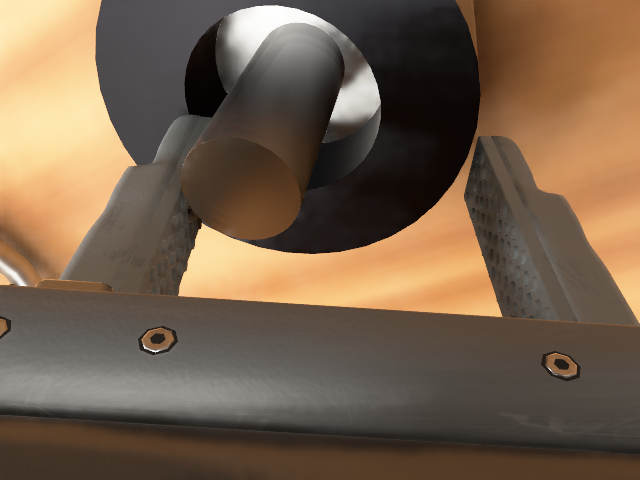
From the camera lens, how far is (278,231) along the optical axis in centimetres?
12.7

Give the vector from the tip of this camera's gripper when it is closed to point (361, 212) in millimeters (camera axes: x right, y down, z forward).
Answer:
(6, 15, 5)

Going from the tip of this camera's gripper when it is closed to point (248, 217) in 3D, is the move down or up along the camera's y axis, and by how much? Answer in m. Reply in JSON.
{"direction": "down", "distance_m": 0.018}

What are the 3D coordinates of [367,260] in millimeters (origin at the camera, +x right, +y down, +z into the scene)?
(20, 9, 243)

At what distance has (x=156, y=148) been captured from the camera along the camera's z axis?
0.17 metres

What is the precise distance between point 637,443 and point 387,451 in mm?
28

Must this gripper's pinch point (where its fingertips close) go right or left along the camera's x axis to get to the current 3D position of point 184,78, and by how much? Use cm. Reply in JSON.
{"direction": "left", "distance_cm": 4.1}

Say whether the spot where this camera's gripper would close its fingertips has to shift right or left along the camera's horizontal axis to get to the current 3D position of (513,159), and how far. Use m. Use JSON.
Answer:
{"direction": "right", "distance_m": 0.042}

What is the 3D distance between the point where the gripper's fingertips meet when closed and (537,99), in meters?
0.07

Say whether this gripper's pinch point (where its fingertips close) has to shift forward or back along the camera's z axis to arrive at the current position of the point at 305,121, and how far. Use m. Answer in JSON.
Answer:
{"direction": "back", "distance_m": 0.033}

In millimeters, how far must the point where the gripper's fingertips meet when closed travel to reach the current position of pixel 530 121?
71

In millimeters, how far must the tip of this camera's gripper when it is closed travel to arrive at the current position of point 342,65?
27

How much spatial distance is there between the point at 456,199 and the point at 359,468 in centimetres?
16.9

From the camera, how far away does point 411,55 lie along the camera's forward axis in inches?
5.33

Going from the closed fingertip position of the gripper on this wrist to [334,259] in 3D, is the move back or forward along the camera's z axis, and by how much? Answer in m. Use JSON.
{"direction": "forward", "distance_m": 0.084}

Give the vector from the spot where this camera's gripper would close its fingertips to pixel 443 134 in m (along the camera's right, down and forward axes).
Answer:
(0.025, -0.004, -0.015)

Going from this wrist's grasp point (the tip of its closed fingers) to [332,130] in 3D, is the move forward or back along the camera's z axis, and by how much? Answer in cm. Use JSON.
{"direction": "forward", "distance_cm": 1.9}

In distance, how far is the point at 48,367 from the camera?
68 millimetres

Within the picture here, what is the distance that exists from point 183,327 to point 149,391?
0.01 m

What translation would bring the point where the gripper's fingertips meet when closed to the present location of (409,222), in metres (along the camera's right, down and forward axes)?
(0.019, 0.018, 0.004)
